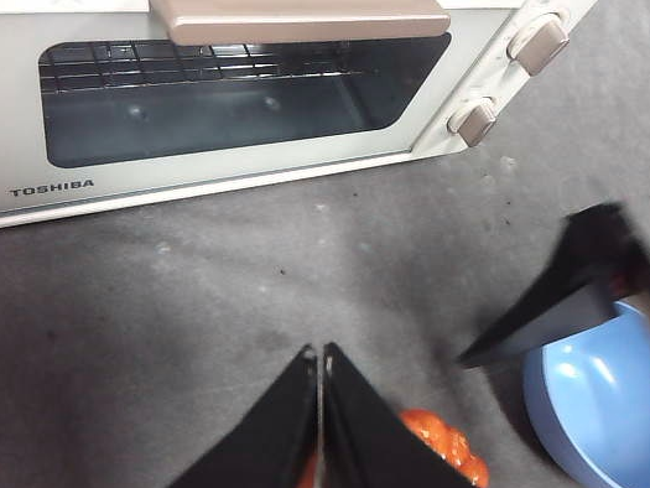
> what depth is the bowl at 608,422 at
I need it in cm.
41.4 centimeters.
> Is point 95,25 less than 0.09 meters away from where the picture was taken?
No.
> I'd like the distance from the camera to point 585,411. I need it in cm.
41.6 centimeters.
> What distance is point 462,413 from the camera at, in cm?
38.4 centimeters.
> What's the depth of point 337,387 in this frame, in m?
0.098 meters.
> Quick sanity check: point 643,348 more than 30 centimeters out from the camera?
Yes.
